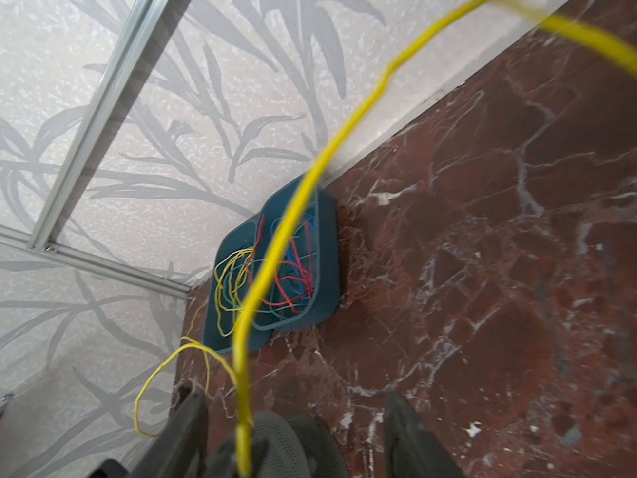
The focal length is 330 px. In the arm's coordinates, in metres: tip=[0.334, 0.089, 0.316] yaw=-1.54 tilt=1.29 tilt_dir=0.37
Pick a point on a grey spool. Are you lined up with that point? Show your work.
Grey spool: pixel (330, 475)
Going straight down, the gripper lands at: (590, 458)
Error right in the image ≈ -0.272 m
Error up in the image ≈ -0.003 m
Image right, in the arm's axes = (cos(yaw), sin(yaw)) = (cos(-1.54), sin(-1.54)) = (0.031, -1.000)
Image up, in the arm's axes = (-sin(yaw), cos(yaw)) = (1.000, 0.031)
Move = error right × image right + error up × image up = -0.272 × (0.031, -1.000) + (-0.003) × (1.000, 0.031) = (-0.011, 0.272) m
Goal = tip + move = (0.334, 0.089) + (-0.011, 0.272) = (0.323, 0.361) m
Length of the move = √((-0.011)² + 0.272²) = 0.272 m
Lined up (within 0.02 m)? 0.272 ≥ 0.02, so no
